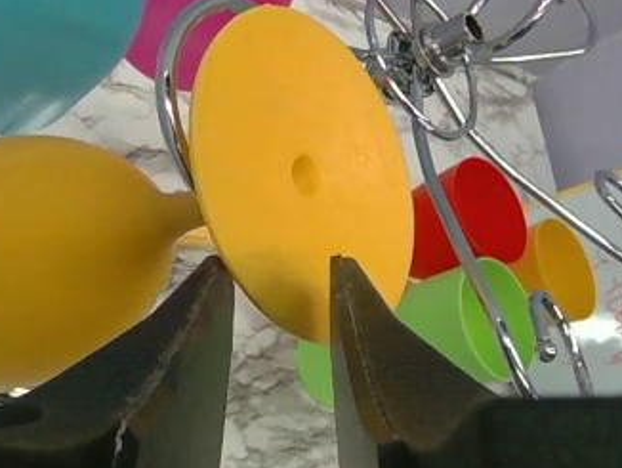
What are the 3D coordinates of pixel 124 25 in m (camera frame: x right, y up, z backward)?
(-0.067, 0.075, -0.265)

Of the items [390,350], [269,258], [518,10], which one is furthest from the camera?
[518,10]

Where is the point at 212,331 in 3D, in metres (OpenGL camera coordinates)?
(-0.016, -0.015, -0.120)

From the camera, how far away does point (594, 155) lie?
98.9 centimetres

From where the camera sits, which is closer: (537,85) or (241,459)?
(241,459)

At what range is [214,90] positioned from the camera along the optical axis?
0.466 ft

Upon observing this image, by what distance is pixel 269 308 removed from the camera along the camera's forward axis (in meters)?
0.141

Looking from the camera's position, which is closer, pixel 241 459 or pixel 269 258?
pixel 269 258

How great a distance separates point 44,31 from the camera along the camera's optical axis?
0.802 ft

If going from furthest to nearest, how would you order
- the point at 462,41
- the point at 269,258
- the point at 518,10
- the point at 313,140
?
the point at 518,10, the point at 462,41, the point at 313,140, the point at 269,258

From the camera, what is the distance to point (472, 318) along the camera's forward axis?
0.553m

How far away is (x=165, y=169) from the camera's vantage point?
1.862 ft

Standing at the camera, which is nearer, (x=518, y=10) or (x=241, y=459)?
(x=241, y=459)

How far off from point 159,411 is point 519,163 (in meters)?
0.912

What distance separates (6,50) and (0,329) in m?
0.101

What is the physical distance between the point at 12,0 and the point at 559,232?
48.5cm

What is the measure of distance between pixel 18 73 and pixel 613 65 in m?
0.906

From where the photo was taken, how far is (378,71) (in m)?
0.227

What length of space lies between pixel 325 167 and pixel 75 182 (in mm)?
75

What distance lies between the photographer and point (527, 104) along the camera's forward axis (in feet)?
3.323

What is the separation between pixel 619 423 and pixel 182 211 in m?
0.179

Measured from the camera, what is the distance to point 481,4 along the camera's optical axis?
234 mm

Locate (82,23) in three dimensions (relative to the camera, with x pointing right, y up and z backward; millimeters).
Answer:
(-77, 71, -247)
